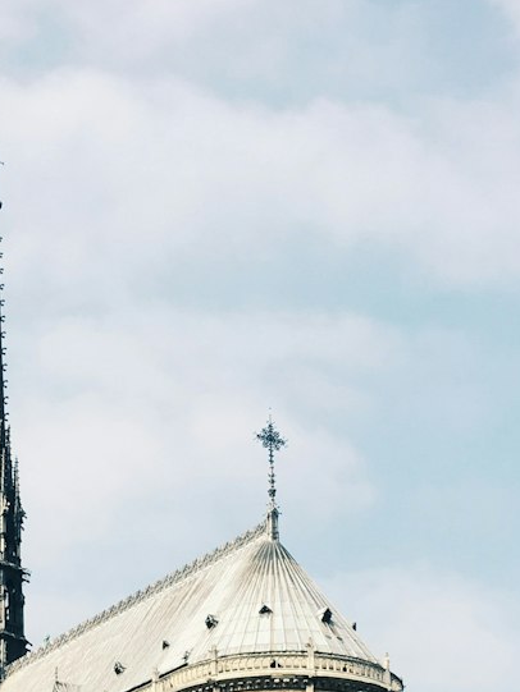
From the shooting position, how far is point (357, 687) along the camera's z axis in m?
75.4

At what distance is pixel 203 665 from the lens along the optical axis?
253 feet

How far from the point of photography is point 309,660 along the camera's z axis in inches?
2966

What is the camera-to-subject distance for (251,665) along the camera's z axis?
7584 cm

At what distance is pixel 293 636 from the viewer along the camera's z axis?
7794cm

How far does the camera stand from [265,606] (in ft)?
262

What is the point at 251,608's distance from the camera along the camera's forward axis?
263 ft
